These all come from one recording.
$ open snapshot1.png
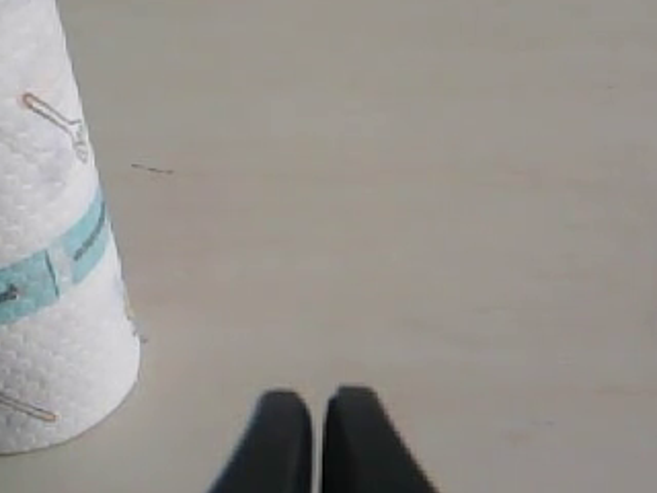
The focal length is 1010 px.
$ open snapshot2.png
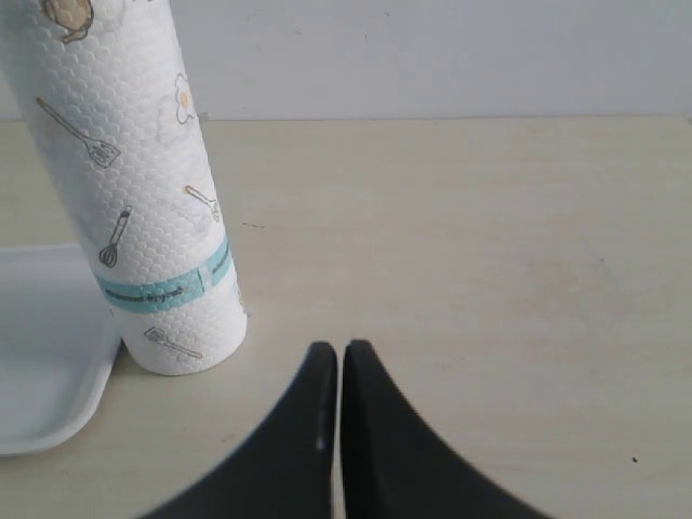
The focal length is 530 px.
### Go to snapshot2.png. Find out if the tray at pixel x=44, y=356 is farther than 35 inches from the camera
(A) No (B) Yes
(A) No

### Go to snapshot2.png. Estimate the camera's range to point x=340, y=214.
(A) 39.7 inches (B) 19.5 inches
(B) 19.5 inches

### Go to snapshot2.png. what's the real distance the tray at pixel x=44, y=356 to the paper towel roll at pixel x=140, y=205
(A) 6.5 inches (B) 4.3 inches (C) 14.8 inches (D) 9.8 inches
(A) 6.5 inches

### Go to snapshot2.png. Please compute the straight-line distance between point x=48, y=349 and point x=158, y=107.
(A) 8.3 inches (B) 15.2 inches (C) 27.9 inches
(A) 8.3 inches

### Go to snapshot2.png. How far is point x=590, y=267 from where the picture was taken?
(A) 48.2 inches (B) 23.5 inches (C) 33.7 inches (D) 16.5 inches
(D) 16.5 inches

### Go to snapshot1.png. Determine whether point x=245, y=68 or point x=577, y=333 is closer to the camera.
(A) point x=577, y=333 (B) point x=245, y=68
(A) point x=577, y=333

